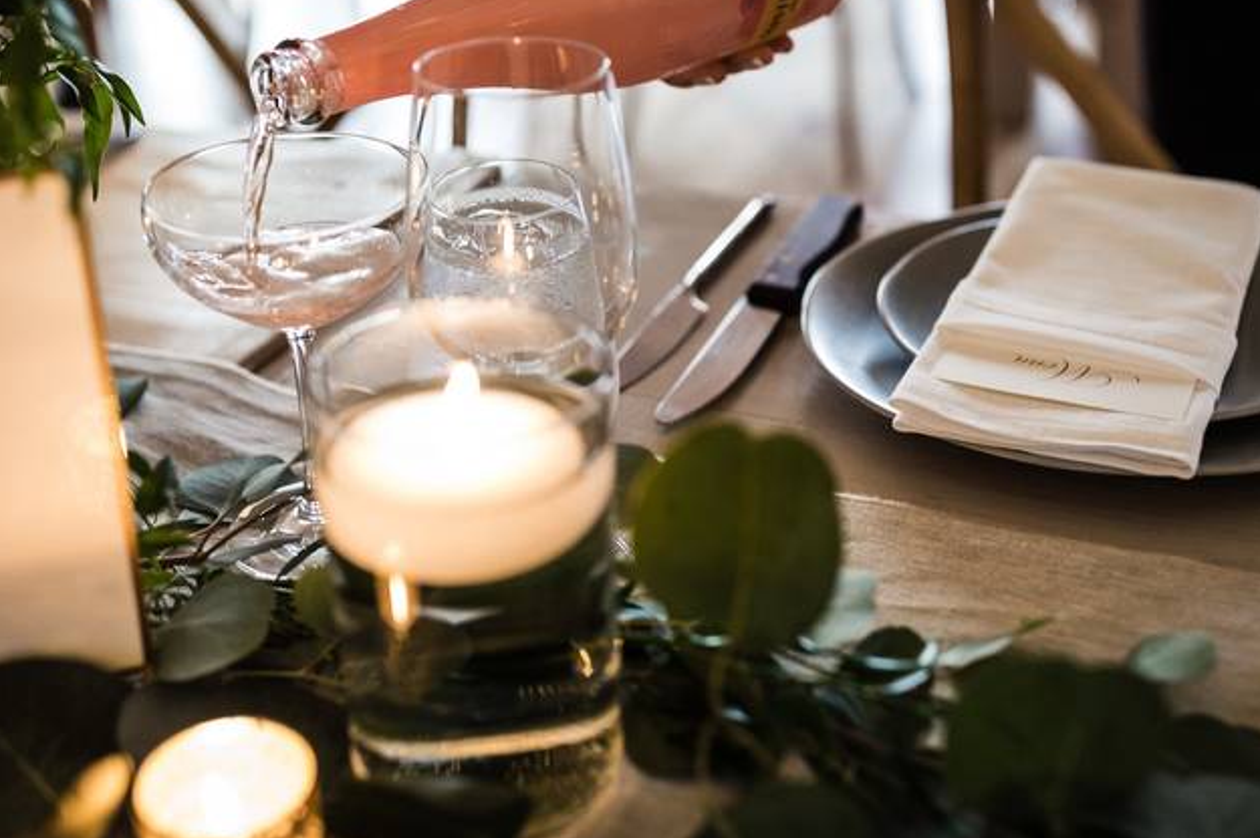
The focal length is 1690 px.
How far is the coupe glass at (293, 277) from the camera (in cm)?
75.1
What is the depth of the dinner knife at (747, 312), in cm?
92.5
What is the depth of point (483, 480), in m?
0.506
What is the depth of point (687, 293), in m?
0.916
